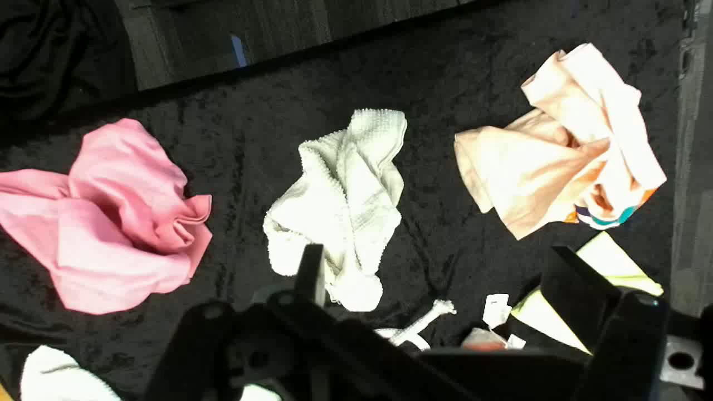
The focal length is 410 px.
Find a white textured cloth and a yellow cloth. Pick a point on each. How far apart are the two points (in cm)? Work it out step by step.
White textured cloth: at (335, 212), depth ≈ 41.5 cm
Yellow cloth: at (602, 254), depth ≈ 55.2 cm
Gap in the image plane ≈ 35.9 cm
Depth gap = 55.2 − 41.5 = 13.7 cm
Straight-line distance = √(gap in the image plane² + depth gap²) = √(35.9² + 13.7²) = 38.4 cm
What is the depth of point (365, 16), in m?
1.19
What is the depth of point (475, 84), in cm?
45.6
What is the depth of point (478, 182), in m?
0.49
